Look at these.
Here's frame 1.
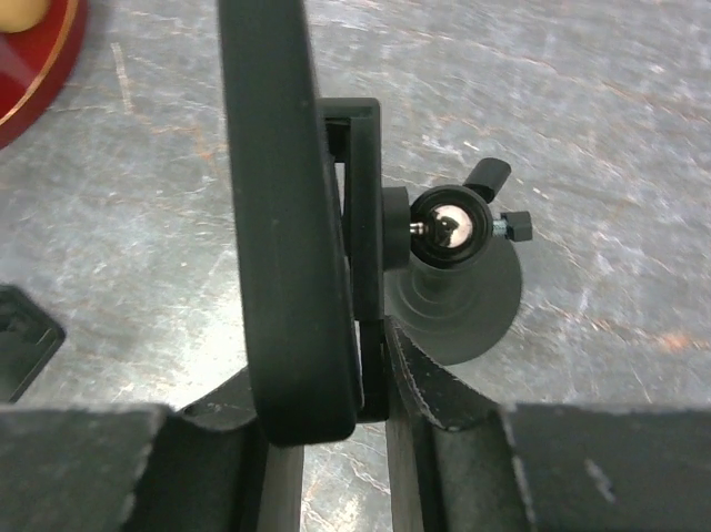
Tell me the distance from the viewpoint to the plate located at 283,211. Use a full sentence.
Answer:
In this image, the depth of the plate located at 283,211 is roughly 6.5 cm.
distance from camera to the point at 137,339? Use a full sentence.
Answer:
From the lens, the point at 137,339 is about 31.8 cm away.
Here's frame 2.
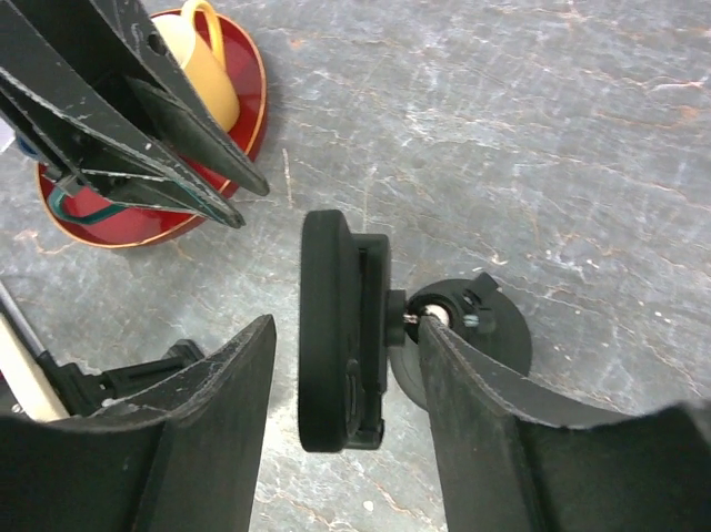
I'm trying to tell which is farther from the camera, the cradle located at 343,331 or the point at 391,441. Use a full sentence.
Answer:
In terms of distance to the camera, between the cradle located at 343,331 and the point at 391,441 the larger belongs to the point at 391,441.
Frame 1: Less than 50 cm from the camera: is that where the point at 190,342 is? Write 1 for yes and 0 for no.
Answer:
1
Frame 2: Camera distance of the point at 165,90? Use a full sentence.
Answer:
Measured from the camera, the point at 165,90 is 19.8 cm away.
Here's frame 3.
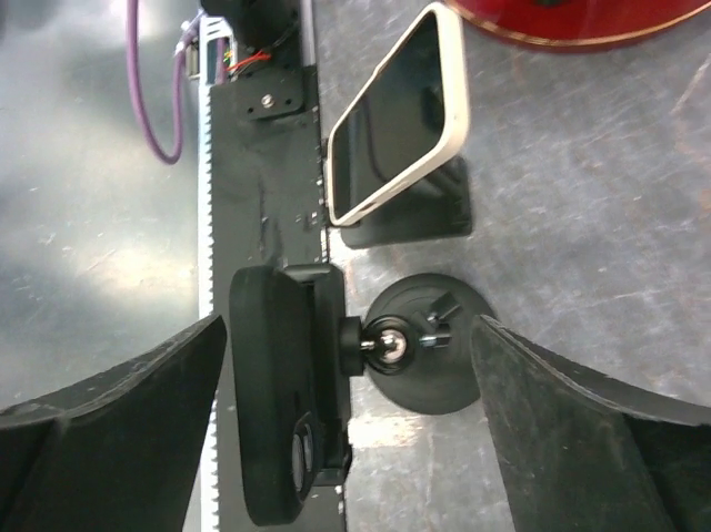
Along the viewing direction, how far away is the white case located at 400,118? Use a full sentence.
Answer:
Looking through the camera, the white case located at 400,118 is about 22.9 cm away.
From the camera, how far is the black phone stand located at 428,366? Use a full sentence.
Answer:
Relative to the camera, the black phone stand located at 428,366 sits at a depth of 34.5 cm.
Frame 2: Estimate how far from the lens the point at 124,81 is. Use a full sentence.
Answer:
The scene depth at the point at 124,81 is 20.8 cm.
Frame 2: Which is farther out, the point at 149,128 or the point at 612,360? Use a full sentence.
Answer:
Of the point at 149,128 and the point at 612,360, the one sitting further away is the point at 612,360.
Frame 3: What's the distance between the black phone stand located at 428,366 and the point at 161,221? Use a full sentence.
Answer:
Going straight from the black phone stand located at 428,366 to the point at 161,221 covers 29.9 cm.
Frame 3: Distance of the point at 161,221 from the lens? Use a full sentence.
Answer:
Along the camera's viewing axis, the point at 161,221 is 44.0 cm out.
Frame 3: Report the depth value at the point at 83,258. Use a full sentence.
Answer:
The point at 83,258 is at a depth of 45.5 cm.
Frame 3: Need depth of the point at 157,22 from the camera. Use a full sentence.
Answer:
From where the picture was taken, the point at 157,22 is about 49.1 cm away.
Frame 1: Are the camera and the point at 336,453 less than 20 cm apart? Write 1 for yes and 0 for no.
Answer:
0
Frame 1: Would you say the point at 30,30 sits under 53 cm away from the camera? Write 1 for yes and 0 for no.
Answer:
1
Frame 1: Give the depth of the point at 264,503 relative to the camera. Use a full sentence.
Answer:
The scene depth at the point at 264,503 is 6.5 cm.
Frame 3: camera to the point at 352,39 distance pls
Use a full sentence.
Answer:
Along the camera's viewing axis, the point at 352,39 is 42.5 cm out.
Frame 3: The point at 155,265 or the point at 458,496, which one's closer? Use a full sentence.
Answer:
For the point at 458,496 versus the point at 155,265, closer to the camera is the point at 458,496.
